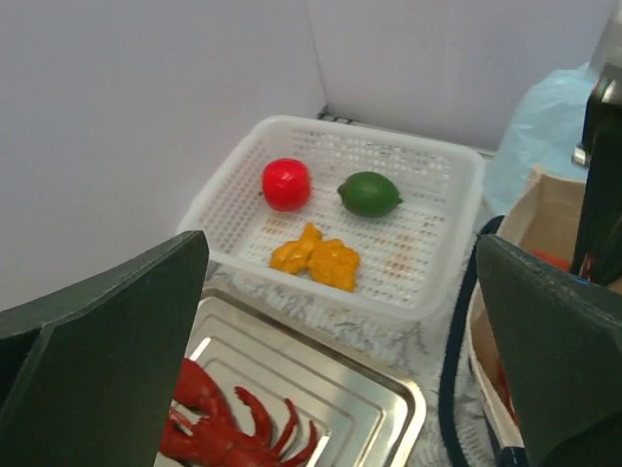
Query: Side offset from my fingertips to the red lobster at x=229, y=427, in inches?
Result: Close to 4.7 in to the left.
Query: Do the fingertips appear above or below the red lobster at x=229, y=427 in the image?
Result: The fingertips appear above the red lobster at x=229, y=427 in the image.
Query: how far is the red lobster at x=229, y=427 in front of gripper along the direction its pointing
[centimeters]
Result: About 3.4 cm.
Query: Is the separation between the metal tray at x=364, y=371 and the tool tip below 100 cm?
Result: Yes.
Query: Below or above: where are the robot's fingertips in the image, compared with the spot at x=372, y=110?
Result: In the image, the robot's fingertips are below the spot at x=372, y=110.
